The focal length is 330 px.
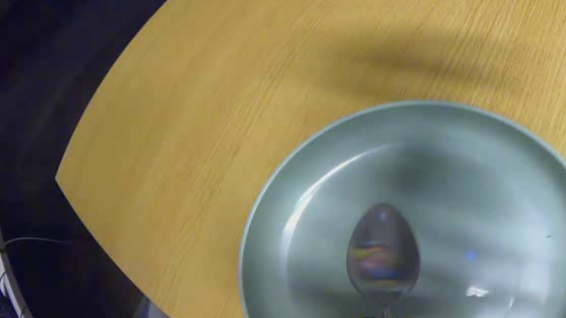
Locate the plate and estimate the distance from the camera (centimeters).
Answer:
(301, 223), 19.8 centimeters

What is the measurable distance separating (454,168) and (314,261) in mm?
104

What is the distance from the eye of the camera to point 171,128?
306 mm

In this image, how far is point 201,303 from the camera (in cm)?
22.8

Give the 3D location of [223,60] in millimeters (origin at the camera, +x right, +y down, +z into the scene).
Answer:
(-63, -107, 307)

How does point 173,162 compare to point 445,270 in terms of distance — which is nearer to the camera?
point 445,270

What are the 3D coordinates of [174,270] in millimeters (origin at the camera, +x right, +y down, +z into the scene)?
(-95, 98, 250)

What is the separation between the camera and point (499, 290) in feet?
0.446

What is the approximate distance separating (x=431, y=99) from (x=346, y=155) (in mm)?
72

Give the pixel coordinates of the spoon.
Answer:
(383, 251)

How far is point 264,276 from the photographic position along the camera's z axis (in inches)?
7.41

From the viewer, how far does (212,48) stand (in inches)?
12.77

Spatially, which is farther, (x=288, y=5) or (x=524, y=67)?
(x=288, y=5)

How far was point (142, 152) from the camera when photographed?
0.316 meters

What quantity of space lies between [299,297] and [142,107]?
0.926 feet

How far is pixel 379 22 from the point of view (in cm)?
24.3

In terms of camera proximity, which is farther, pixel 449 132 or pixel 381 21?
pixel 381 21

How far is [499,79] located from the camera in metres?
0.181

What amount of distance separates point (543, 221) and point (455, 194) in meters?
0.054
